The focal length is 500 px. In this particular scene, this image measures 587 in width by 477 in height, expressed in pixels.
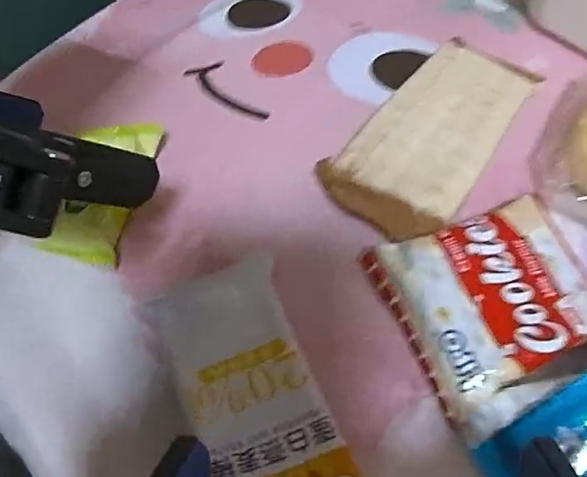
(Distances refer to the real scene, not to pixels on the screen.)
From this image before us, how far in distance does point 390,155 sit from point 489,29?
0.14 meters

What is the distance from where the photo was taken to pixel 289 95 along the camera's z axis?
250mm

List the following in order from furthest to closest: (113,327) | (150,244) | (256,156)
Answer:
1. (256,156)
2. (150,244)
3. (113,327)

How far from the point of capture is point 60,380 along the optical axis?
0.578 ft

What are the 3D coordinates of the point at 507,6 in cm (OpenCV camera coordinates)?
(13.6, -16.2, 29.1)

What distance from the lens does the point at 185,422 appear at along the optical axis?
0.16 m

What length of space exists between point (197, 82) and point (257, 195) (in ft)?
0.31

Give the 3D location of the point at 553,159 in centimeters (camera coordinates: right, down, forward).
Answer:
(11.8, -4.0, 20.7)

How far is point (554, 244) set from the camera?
0.17 m

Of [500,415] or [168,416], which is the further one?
[168,416]

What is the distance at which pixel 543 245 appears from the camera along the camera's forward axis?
0.559 feet

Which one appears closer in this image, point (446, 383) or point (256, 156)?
point (446, 383)

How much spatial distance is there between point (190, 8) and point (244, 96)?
117mm

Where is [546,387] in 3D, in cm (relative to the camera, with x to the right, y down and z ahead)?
(8.1, 4.6, 14.0)

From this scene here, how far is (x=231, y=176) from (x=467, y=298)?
11.7cm

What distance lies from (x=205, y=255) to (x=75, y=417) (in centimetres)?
8.2

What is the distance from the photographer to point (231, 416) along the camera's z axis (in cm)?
14.1

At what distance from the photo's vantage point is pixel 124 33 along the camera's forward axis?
12.26 inches

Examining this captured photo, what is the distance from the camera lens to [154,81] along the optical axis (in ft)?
0.89

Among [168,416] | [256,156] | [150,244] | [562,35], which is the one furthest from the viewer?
[562,35]

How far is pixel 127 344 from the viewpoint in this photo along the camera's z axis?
182 millimetres

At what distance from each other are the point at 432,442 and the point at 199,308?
8.9cm

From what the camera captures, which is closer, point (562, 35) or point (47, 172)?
point (47, 172)
